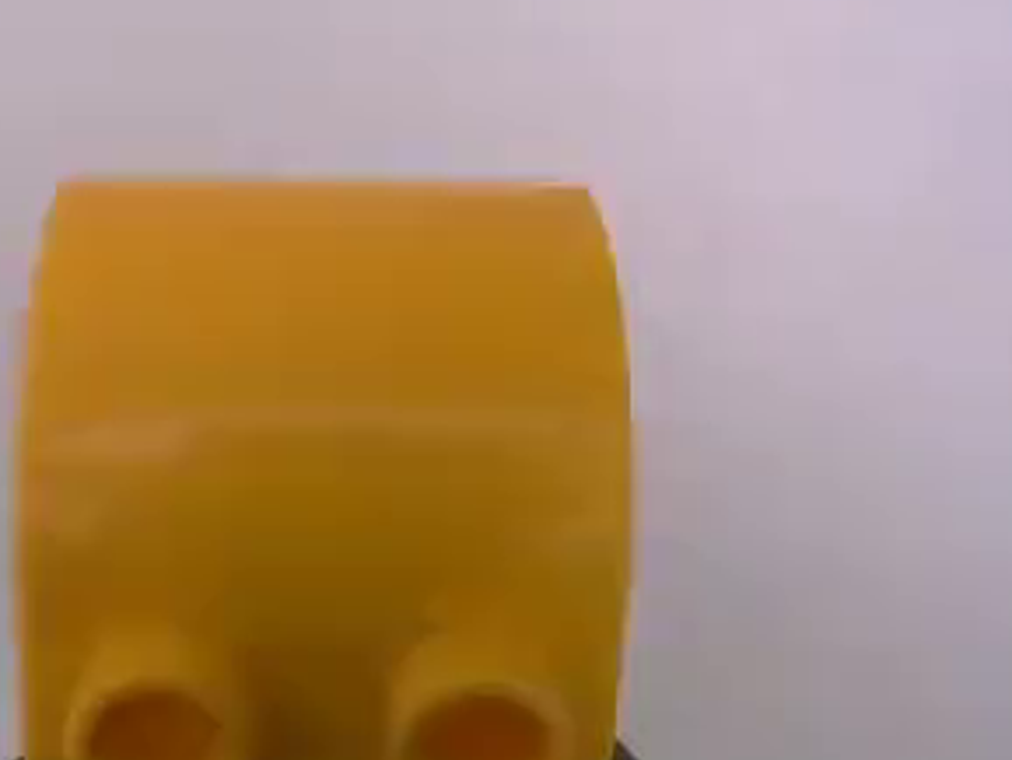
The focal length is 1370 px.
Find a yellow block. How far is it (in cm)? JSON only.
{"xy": [323, 457], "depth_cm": 7.0}
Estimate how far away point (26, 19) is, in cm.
21.2
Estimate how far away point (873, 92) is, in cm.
19.0
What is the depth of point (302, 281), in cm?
7.6
